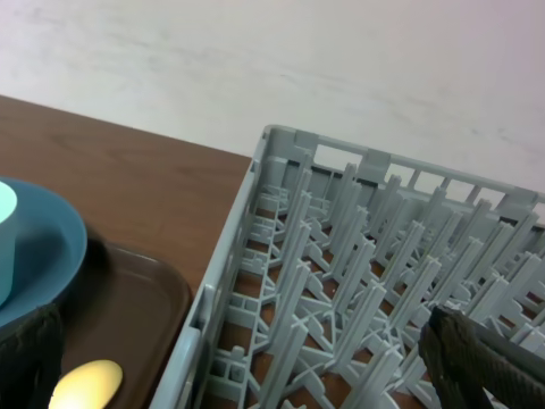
distance from pixel x=313, y=270 to pixel x=429, y=306 (centimeters): 12
pixel x=313, y=270 depth estimate (centimeters): 39
pixel x=363, y=247 or pixel x=429, y=306 farther away: pixel x=429, y=306
